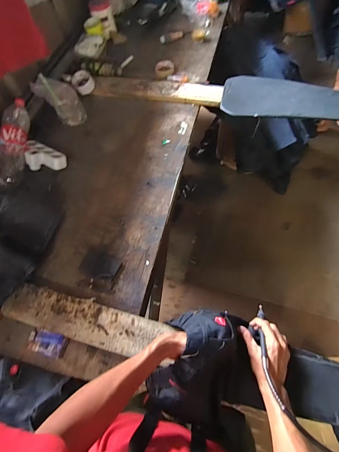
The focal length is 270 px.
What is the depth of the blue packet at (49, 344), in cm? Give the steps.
Edge pixels: (30, 339), (64, 352)
Physical size ≈ 9.4 cm
Apparent size = sqrt((64 - 30)^2 + (352 - 339)^2) = 36 px
Depth = focal length * physical size / apparent size = 270 * 9.4 / 36 = 70.5 cm
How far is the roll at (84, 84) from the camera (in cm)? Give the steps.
Edge pixels: (76, 71), (91, 93)
Physical size ≈ 11.2 cm
Apparent size = sqrt((91 - 76)^2 + (93 - 71)^2) = 27 px
Depth = focal length * physical size / apparent size = 270 * 11.2 / 27 = 112.0 cm
